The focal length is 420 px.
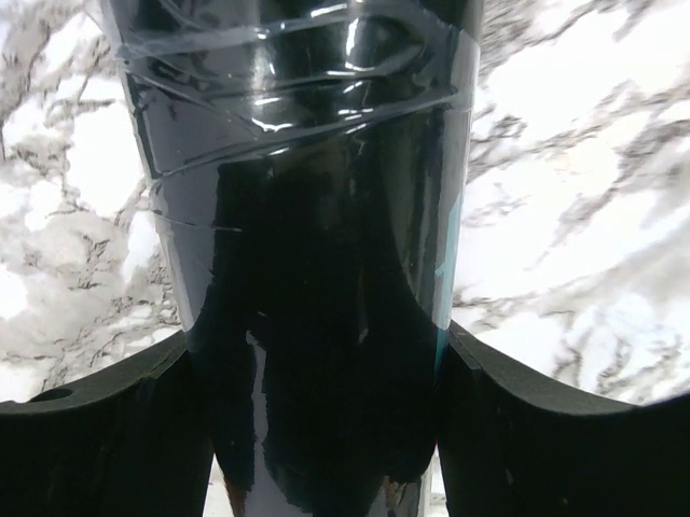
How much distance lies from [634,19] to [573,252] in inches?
4.18

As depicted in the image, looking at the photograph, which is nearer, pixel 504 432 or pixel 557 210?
pixel 504 432

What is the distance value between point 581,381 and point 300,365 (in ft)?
0.71

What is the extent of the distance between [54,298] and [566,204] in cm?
26.7

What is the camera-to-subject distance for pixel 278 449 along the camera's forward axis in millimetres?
96

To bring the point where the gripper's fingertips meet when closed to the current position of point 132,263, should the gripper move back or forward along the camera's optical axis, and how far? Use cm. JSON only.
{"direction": "forward", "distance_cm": 6.5}

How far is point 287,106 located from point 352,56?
0.01 m

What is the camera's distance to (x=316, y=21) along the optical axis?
0.207 ft

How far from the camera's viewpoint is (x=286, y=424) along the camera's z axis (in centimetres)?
9.3

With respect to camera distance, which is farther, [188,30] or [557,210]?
[557,210]

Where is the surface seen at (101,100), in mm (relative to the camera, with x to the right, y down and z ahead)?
(-111, -74, 189)

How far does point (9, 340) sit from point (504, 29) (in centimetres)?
29.4

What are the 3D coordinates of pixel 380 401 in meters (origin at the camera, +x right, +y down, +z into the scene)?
(0.007, 0.030, 0.093)

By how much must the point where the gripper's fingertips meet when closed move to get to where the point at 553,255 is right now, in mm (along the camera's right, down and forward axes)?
(112, -23, 67)

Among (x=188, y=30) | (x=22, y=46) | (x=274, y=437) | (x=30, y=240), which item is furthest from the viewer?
(x=30, y=240)

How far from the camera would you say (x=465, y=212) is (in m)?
0.21

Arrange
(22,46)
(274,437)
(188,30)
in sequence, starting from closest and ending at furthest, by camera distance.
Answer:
1. (188,30)
2. (274,437)
3. (22,46)

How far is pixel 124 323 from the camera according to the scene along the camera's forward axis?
22.5cm

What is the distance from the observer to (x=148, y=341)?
228 millimetres

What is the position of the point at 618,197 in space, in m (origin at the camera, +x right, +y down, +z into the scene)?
(0.133, -0.033, 0.206)

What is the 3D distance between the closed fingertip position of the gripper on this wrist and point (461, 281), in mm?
97

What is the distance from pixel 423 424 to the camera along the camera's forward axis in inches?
4.10

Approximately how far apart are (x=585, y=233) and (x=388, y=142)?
0.18 m

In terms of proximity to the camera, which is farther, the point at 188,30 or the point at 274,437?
the point at 274,437

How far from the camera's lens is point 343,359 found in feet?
0.28

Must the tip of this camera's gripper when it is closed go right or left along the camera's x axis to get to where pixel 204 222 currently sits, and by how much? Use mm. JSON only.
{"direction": "left", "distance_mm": 20}

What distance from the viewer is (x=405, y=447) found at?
0.10 meters
